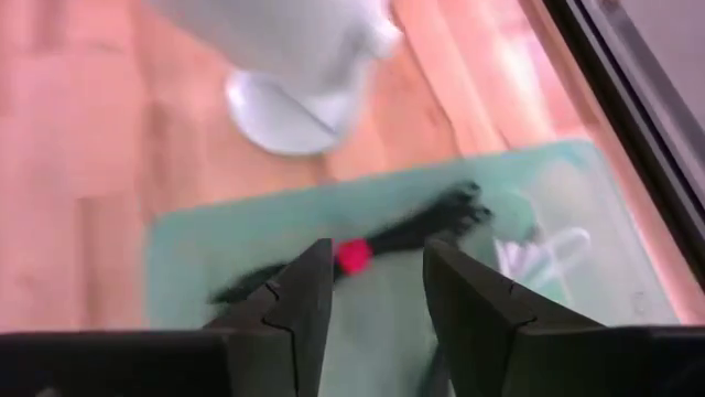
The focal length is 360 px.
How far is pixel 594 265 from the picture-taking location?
0.816 ft

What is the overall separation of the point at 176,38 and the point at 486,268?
0.305 meters

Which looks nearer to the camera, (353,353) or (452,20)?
(353,353)

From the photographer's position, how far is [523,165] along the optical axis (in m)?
0.267

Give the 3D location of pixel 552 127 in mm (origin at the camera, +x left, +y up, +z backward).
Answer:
(-159, 55, -281)

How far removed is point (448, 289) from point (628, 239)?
24.5 cm

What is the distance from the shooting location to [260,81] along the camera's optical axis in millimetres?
268

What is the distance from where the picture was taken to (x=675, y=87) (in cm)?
28.6

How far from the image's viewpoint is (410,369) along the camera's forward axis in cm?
22.3

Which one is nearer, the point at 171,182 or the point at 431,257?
the point at 431,257

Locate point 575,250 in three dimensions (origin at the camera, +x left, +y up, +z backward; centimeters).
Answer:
(-15.9, -3.8, -25.1)

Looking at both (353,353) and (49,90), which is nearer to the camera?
(353,353)

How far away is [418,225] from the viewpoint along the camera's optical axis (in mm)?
225

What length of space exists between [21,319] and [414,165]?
0.274 m

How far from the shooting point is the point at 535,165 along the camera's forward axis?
26.8 centimetres

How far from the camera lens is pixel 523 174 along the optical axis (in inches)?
10.44

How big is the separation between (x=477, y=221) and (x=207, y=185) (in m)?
0.186
